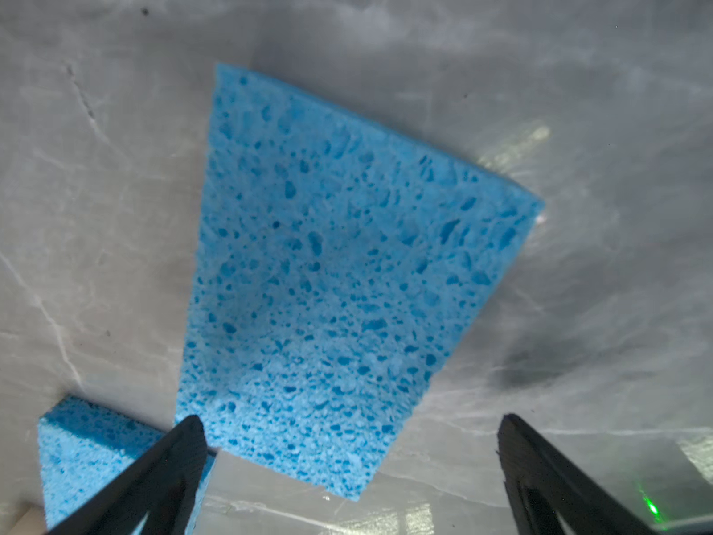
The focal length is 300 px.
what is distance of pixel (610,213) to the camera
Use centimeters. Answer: It's roughly 8.3 cm from the lens.
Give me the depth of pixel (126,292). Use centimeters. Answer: Roughly 11.2 cm.
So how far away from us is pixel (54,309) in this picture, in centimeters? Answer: The camera is 12.0 cm from pixel (54,309).
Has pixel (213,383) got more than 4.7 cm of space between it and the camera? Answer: yes
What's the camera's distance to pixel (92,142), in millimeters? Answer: The camera is 89 mm from pixel (92,142).
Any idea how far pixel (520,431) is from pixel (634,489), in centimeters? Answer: 8.7 cm
